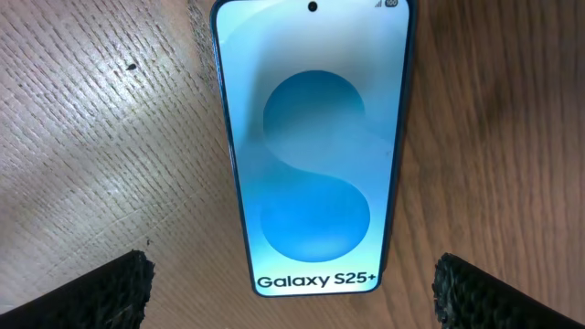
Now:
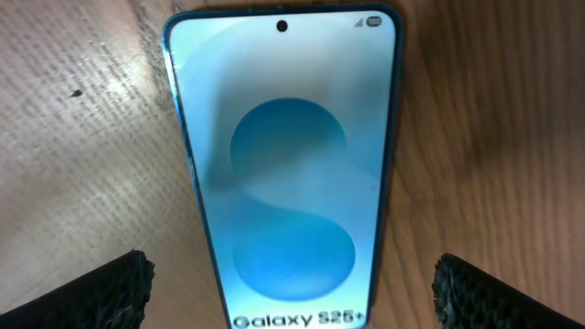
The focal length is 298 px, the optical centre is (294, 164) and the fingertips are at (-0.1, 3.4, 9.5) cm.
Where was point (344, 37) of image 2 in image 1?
[365, 17]
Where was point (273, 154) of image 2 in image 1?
[301, 121]
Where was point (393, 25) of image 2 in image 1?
[407, 4]
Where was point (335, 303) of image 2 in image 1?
[350, 265]
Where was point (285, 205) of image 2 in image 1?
[308, 168]
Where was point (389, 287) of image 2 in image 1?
[399, 252]
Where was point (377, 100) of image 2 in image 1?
[392, 73]
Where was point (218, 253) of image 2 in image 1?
[248, 214]
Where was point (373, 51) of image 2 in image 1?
[390, 29]
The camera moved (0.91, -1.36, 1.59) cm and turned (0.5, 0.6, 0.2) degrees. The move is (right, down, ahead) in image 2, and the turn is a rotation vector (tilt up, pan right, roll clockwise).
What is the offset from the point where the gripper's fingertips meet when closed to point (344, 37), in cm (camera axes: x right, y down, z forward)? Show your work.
Same point in image 1: (365, 17)
Lens distortion: small
Without the rotation = (365, 17) rotated by (-0.5, -0.6, -0.2) degrees = (361, 20)
Shift in x = 361 - 344 = 17 px
Pixels from centre = 361 - 294 = 67 px
Depth = (focal length * move right - pixels from centre * move ahead) / shift = (298 * 0.91 - 67 * 1.59) / 17 = (271.18 - 106.53) / 17 = 164.65 / 17 = 9.7 cm
Right of the camera = (x - centre x) * depth / focal length = (344 - 294) * 9.7 / 298 = 1.6 cm
Down from the camera = (y - centre y) * depth / focal length = (37 - 164) * 9.7 / 298 = -4.1 cm
From the fingertips = (right, down, depth) - fingertips = (1.6, -4.1, 9.7) - (-0.1, 3.4, 9.5) = (1.7, -7.5, 0.2) cm
Between the fingers? no
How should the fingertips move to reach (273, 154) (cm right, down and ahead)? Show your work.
Same point in image 1: (301, 121)
Lens distortion: small
Without the rotation = (301, 121) rotated by (-0.5, -0.6, -0.2) degrees = (298, 124)
Shift in y = 124 - 154 = -30 px
Pixels from centre = 124 - 164 = -40 px
Depth = (focal length * move down - pixels from centre * move ahead) / shift = (298 * (-1.36) - (-40) * 1.59) / (-30) = (-405.28 - (-63.6)) / (-30) = -341.68 / (-30) = 11.4 cm
Right of the camera = (x - centre x) * depth / focal length = (273 - 294) * 11.4 / 298 = -0.8 cm
Down from the camera = (y - centre y) * depth / focal length = (154 - 164) * 11.4 / 298 = -0.4 cm
From the fingertips = (right, down, depth) - fingertips = (-0.8, -0.4, 11.4) - (-0.1, 3.4, 9.5) = (-0.7, -3.8, 1.9) cm
Between the fingers? no
